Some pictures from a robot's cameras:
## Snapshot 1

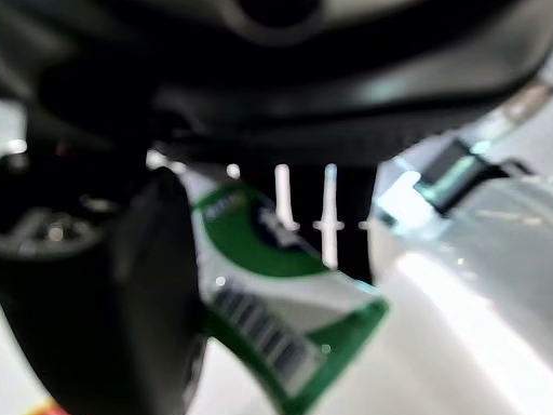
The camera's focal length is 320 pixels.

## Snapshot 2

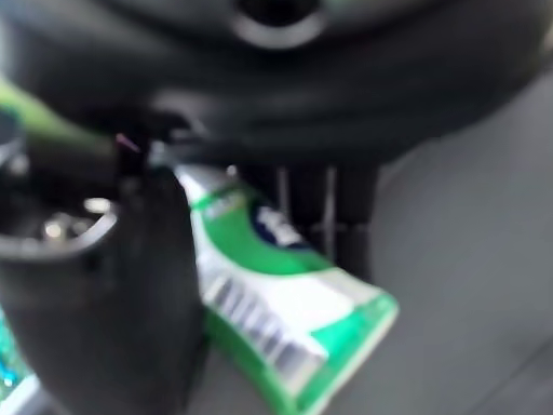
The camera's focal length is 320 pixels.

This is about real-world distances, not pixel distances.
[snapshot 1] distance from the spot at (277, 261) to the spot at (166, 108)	5 cm
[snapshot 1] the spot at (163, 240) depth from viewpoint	7 cm
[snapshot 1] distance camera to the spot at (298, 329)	8 cm
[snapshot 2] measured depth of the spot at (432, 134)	6 cm
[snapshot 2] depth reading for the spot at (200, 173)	11 cm
